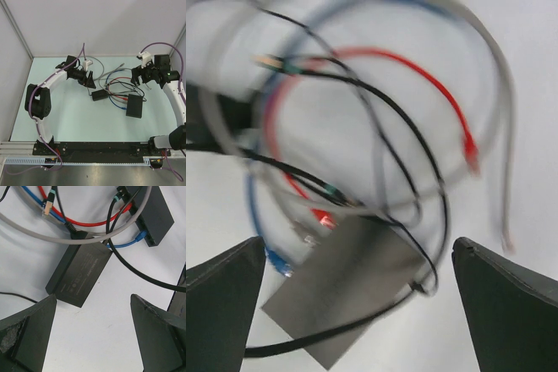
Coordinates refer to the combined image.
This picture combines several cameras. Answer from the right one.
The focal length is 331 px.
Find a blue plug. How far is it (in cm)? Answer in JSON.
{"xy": [281, 264], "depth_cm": 36.4}
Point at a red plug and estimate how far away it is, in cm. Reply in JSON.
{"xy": [323, 218], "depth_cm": 36.3}
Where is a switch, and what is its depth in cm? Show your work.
Location: (348, 288)
Edges: (292, 336), (396, 232)
Size in the image = sqrt((396 - 292)^2 + (336 - 232)^2) = 147 px
True size: about 15.7 cm
Depth = focal length * true size / size in the image = 331 * 15.7 / 147 = 35.4 cm
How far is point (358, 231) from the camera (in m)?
0.348
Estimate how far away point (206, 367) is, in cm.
9.3
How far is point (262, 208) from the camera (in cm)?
37.6
